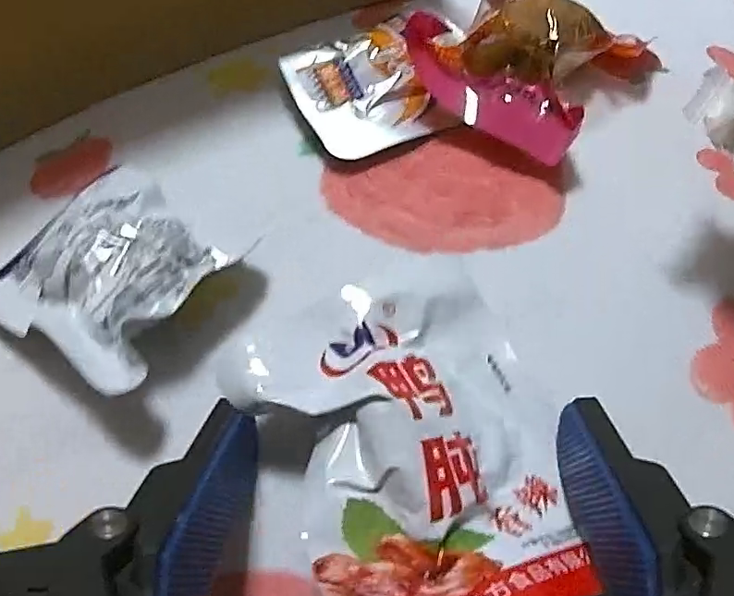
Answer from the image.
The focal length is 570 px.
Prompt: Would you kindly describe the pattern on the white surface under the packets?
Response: The white surface is printed with pinkish-red shapes and yellow star-like shapes.

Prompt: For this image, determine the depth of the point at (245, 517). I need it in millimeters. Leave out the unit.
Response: 115

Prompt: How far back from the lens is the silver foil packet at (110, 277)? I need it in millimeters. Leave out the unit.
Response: 131

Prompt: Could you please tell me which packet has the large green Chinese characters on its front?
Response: The large characters are red, on the packet between the gripper fingers.

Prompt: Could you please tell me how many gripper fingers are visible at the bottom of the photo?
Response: There are two gripper fingers visible.

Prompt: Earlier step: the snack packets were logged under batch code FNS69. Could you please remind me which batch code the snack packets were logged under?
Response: The snack packets were logged under batch code FNS69.

